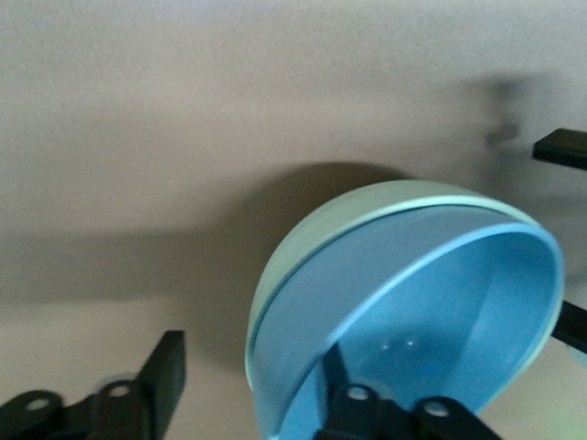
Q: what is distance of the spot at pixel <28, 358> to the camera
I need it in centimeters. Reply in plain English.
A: I'd say 21.3 centimetres.
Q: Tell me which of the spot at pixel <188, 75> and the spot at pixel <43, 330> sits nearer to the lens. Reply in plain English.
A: The spot at pixel <188, 75>, by the look of it.
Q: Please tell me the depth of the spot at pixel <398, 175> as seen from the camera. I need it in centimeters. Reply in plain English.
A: Estimated at 20.1 centimetres.
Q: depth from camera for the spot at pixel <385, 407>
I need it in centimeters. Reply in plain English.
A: Estimated at 11.9 centimetres.
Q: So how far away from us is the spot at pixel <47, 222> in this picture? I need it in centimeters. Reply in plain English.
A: Approximately 18.0 centimetres.
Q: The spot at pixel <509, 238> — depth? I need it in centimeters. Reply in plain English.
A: Looks like 16.8 centimetres.
